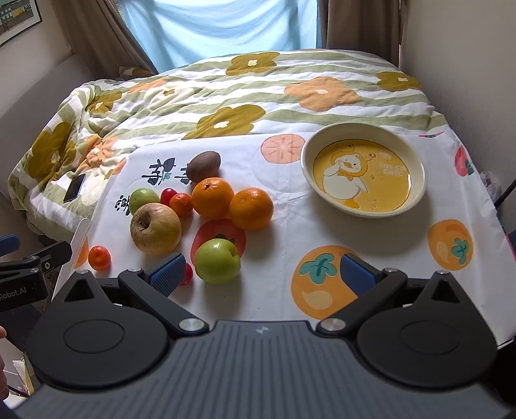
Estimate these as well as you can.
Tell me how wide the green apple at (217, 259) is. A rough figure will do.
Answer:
2 inches.
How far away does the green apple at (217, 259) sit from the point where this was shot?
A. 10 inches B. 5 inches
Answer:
A. 10 inches
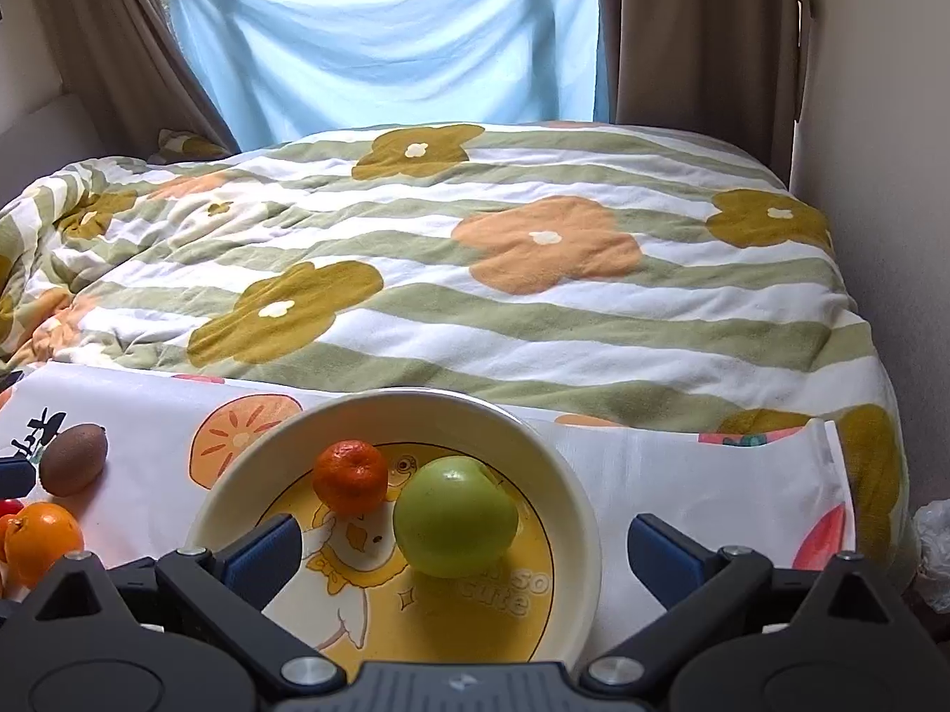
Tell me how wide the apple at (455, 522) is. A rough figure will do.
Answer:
2 inches.
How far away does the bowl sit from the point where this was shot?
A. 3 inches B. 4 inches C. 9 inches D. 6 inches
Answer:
C. 9 inches
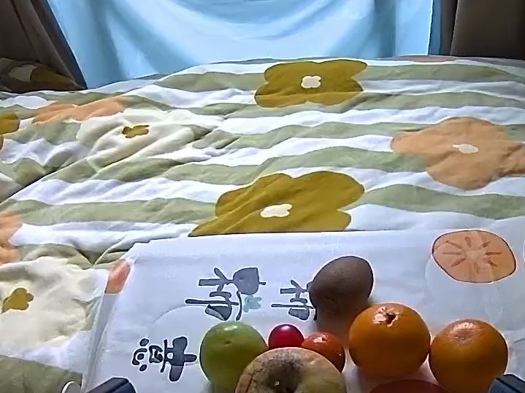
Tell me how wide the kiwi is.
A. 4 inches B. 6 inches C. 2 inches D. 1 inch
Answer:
C. 2 inches
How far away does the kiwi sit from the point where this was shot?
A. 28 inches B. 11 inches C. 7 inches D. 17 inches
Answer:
D. 17 inches
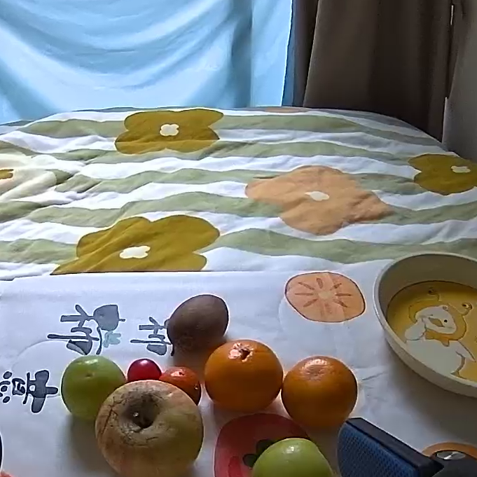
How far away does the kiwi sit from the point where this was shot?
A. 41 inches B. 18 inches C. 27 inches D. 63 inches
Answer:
B. 18 inches
